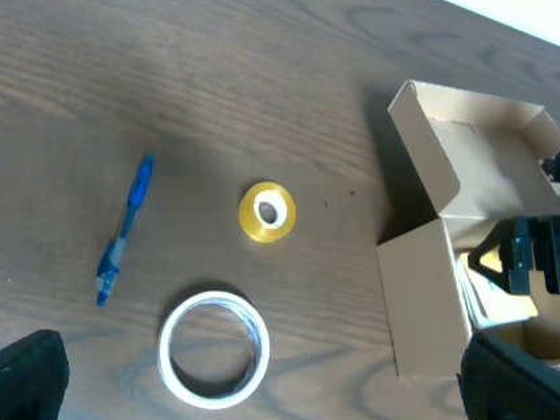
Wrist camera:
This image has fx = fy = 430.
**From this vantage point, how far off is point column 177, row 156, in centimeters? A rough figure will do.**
41 centimeters

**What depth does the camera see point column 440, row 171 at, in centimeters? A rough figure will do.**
39 centimeters

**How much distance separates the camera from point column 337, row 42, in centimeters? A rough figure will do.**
55 centimeters

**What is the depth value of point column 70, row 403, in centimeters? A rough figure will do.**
31 centimeters

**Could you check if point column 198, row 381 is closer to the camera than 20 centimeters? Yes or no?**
No

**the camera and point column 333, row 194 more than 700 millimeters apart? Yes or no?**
No

